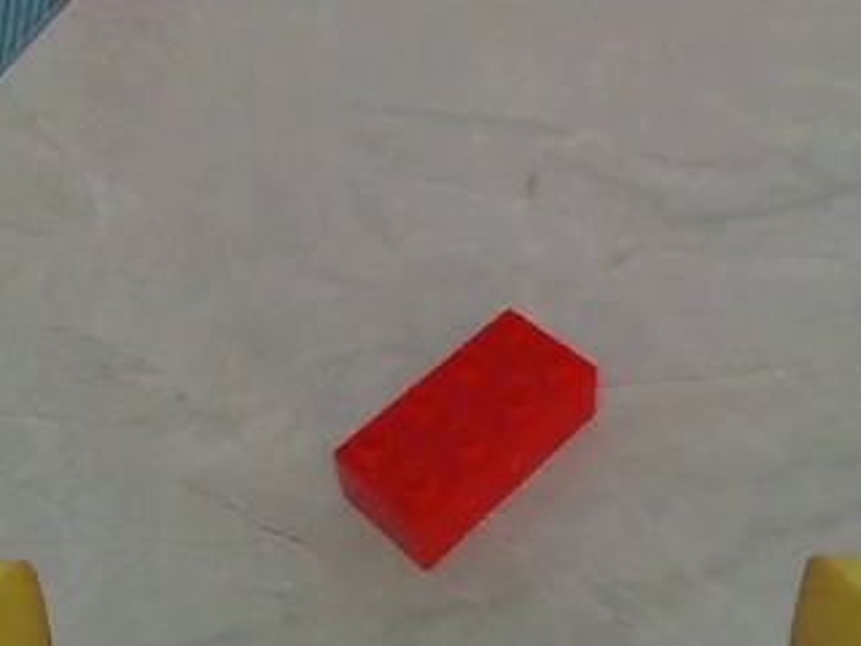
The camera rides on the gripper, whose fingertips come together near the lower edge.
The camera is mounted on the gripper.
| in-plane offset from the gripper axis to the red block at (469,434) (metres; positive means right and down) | [+0.014, +0.084] |
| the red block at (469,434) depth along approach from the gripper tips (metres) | 0.135 |
